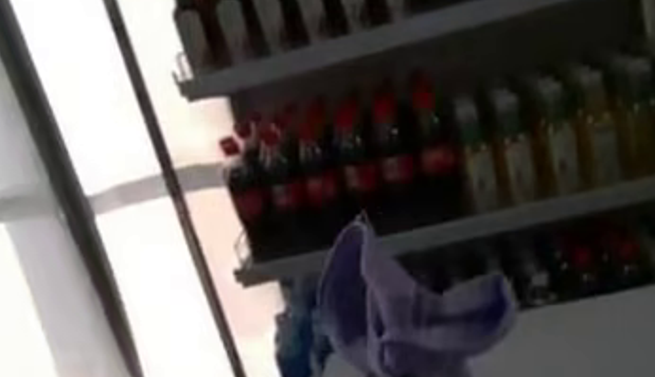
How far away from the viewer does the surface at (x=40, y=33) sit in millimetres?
1771
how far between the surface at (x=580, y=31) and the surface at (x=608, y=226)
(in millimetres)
434
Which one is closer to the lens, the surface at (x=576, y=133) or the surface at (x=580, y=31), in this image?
surface at (x=576, y=133)
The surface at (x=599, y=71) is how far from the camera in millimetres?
1125
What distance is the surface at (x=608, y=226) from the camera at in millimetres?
1200
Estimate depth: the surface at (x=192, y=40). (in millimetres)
1144
